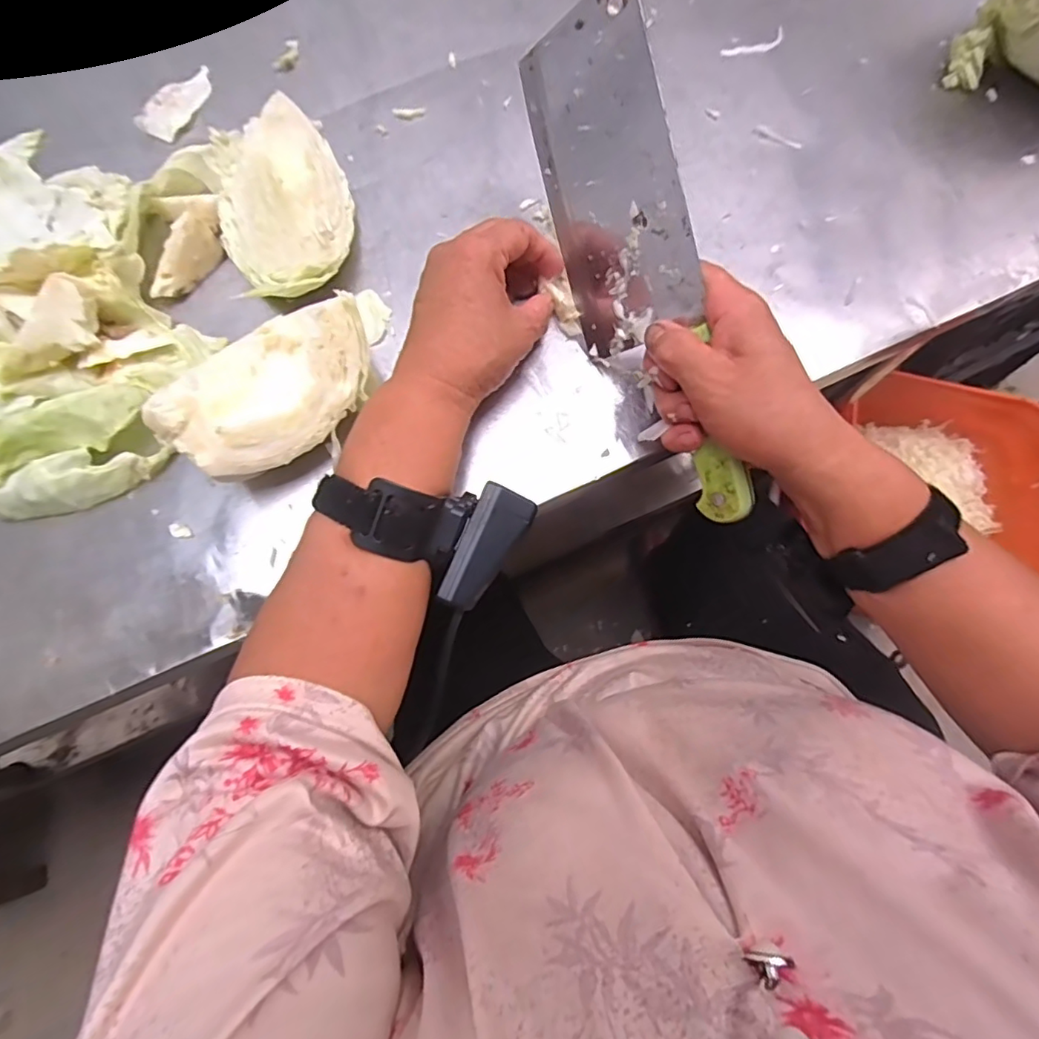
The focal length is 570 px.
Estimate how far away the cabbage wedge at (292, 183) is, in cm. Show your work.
Edge pixels: (279, 91), (279, 298)
Physical size ≈ 13.7 cm
Size in pixels = 298 - 91 = 207 px
Depth = focal length * physical size / size in pixels = 570 * 13.7 / 207 = 37.7 cm
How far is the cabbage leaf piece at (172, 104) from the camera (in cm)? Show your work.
Edge pixels: (207, 68), (148, 135)
Physical size ≈ 7.0 cm
Size in pixels = sqrt((207 - 148)^2 + (135 - 68)^2) = 89 px
Depth = focal length * physical size / size in pixels = 570 * 7.0 / 89 = 44.8 cm
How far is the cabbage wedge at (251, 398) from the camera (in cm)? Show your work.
Edge pixels: (165, 443), (387, 307)
Physical size ≈ 15.1 cm
Size in pixels = sqrt((387 - 165)^2 + (443 - 307)^2) = 260 px
Depth = focal length * physical size / size in pixels = 570 * 15.1 / 260 = 33.1 cm
